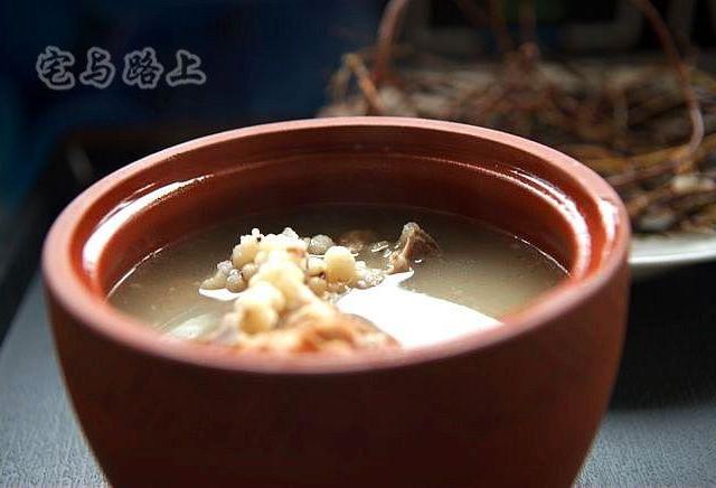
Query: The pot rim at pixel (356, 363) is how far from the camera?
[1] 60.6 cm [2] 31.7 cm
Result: [2] 31.7 cm
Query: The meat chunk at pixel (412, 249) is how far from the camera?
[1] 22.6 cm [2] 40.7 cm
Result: [2] 40.7 cm
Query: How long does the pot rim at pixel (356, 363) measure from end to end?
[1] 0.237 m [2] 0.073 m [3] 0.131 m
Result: [3] 0.131 m
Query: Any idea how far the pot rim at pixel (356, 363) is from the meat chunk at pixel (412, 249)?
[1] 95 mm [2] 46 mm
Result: [1] 95 mm
